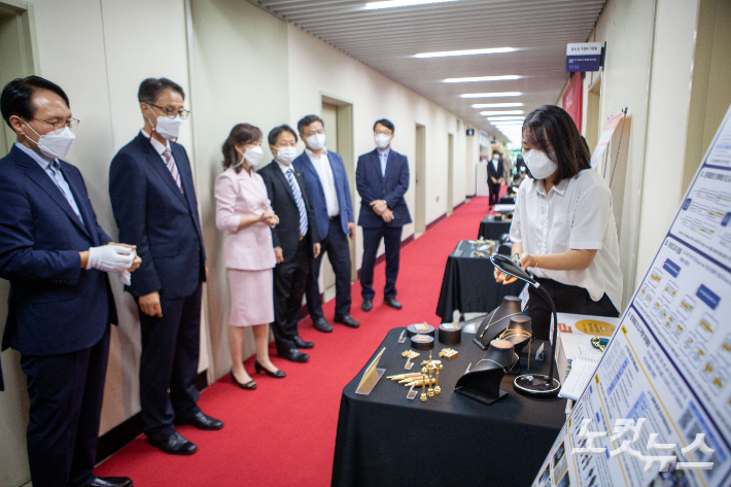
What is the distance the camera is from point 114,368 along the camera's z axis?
225 cm

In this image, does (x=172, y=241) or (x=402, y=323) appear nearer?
(x=172, y=241)

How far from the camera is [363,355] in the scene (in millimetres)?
3408

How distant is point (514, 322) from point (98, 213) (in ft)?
6.37

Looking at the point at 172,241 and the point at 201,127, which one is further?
the point at 201,127

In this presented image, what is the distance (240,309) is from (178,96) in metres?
1.30

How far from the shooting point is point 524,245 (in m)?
2.00

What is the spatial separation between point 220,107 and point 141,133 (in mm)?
953

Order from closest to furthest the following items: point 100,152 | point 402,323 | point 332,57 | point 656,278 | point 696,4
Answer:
1. point 656,278
2. point 696,4
3. point 100,152
4. point 402,323
5. point 332,57

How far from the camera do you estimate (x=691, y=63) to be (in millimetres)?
1623

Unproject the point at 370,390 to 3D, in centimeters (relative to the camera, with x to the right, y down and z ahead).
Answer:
(1, 45, 136)

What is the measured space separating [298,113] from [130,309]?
2.40 metres

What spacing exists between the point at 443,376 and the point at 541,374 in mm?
316

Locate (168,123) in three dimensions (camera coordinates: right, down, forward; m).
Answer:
(-0.94, -0.57, 2.13)

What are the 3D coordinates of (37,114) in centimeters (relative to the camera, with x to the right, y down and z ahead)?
(-117, -46, 161)

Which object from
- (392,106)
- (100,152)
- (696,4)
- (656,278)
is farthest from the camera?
(392,106)

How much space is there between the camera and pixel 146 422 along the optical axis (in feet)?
7.40

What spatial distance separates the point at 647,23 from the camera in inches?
88.4

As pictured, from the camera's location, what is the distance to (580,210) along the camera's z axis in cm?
169

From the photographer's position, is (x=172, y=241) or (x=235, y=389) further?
(x=235, y=389)

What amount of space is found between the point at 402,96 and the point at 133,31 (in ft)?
18.2

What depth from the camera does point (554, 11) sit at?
152 inches

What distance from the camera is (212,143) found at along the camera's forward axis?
9.68 ft
